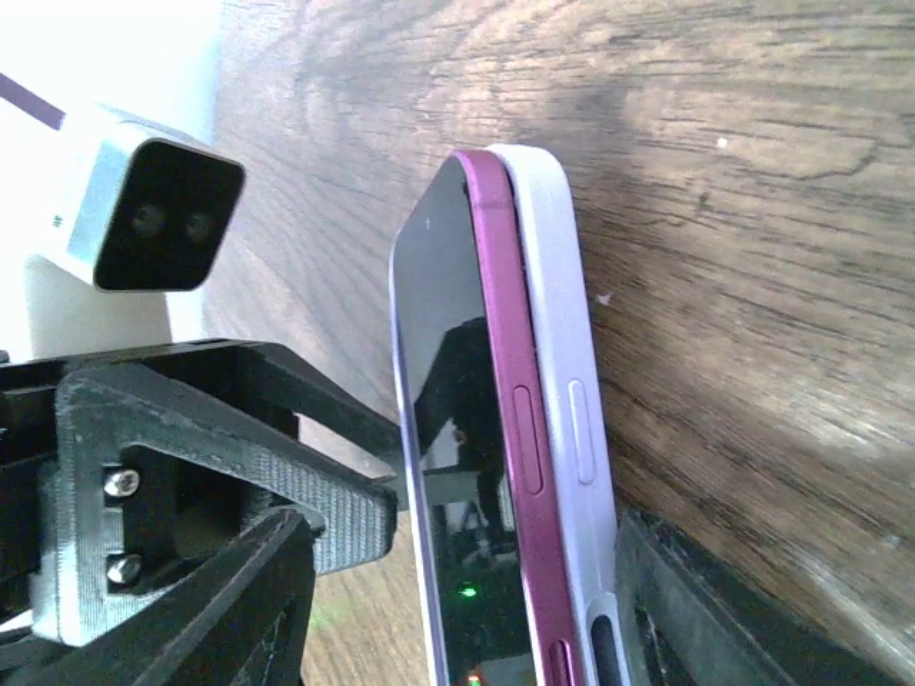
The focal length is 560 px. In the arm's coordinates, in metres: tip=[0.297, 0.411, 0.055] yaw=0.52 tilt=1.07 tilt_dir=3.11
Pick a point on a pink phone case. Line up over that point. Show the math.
Pink phone case: pixel (529, 463)
Spot straight below the gripper: (505, 535)
Offset right in the image ≈ 0.006 m
Offset up in the image ≈ 0.014 m
Image right, in the arm's axes = (cos(yaw), sin(yaw)) = (cos(0.52), sin(0.52)) = (0.868, 0.497)
Image up, in the arm's axes = (-sin(yaw), cos(yaw)) = (-0.497, 0.868)
Move = offset right × image right + offset up × image up = 0.006 × (0.868, 0.497) + 0.014 × (-0.497, 0.868) = (-0.002, 0.015) m
Target = tip + move = (0.297, 0.411) + (-0.002, 0.015) = (0.295, 0.426) m
Length of the move = √((-0.002)² + 0.015²) = 0.015 m
Lined up already (within 0.02 m)? 0.015 < 0.02, so yes
